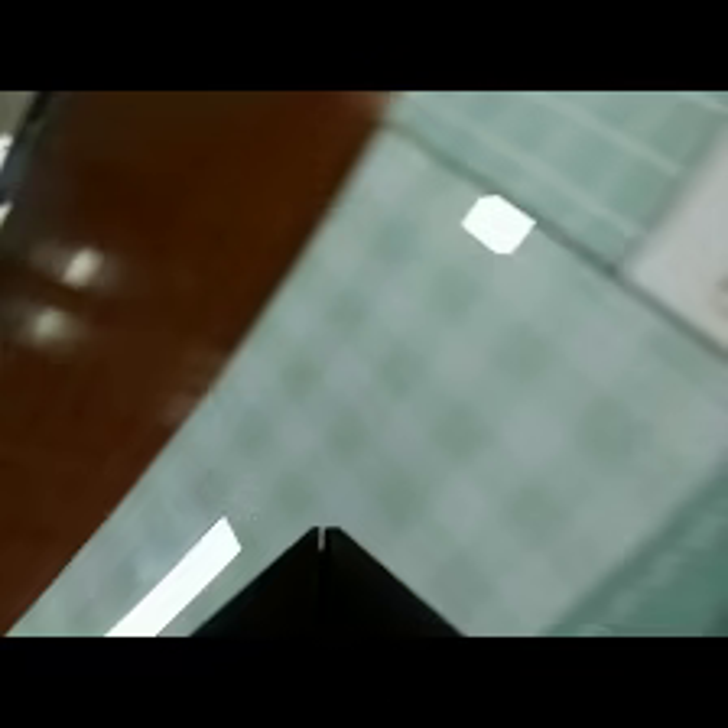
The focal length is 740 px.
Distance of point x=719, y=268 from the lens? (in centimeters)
49.0
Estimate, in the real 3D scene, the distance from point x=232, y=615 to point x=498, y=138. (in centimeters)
56.6
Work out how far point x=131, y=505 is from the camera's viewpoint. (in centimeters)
77.1
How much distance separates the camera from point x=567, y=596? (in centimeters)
49.2
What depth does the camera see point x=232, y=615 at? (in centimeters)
13.8
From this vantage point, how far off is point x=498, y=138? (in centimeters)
61.3
